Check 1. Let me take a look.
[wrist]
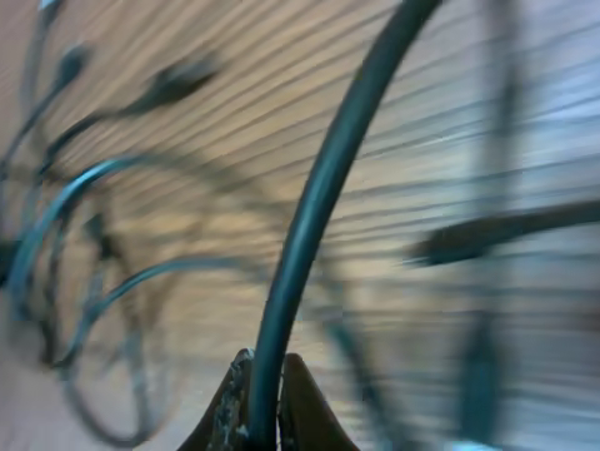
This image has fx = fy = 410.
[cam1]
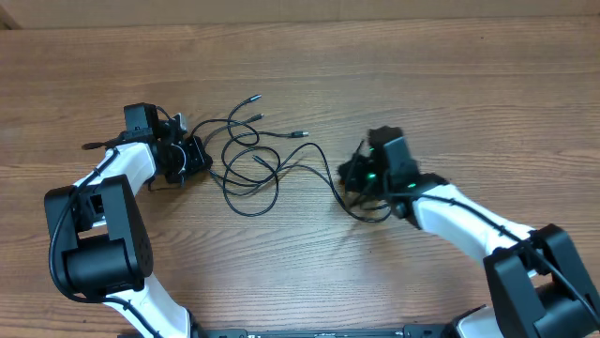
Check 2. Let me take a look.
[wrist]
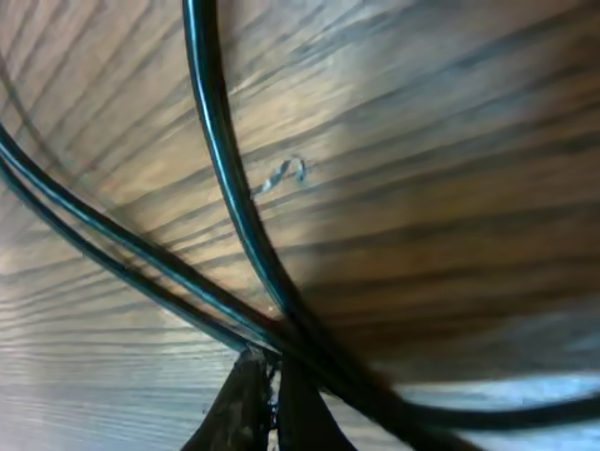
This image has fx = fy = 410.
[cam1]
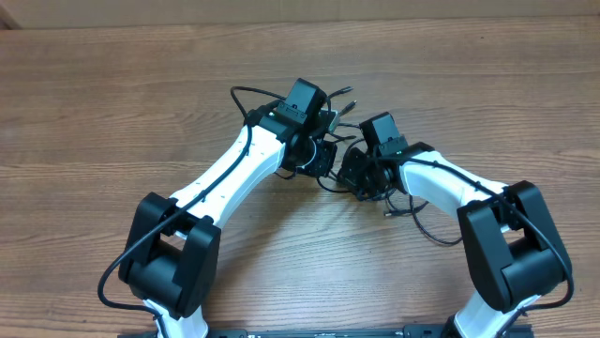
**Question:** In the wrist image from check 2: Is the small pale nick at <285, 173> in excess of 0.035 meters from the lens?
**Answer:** yes

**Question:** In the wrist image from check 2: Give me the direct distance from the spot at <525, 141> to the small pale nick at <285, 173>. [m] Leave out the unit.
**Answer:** 0.04

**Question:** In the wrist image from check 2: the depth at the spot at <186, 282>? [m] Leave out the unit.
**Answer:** 0.11

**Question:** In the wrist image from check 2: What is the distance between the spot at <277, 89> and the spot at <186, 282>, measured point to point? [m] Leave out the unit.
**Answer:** 0.06

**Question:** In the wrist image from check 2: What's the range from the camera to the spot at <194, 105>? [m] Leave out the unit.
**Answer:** 0.08

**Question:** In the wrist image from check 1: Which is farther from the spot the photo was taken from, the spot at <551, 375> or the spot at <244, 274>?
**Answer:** spot at <244, 274>

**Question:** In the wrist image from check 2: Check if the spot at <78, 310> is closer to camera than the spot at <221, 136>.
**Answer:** no

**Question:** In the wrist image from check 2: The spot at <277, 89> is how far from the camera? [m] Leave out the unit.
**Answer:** 0.07

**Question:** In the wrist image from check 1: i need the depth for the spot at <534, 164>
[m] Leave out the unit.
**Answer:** 0.11

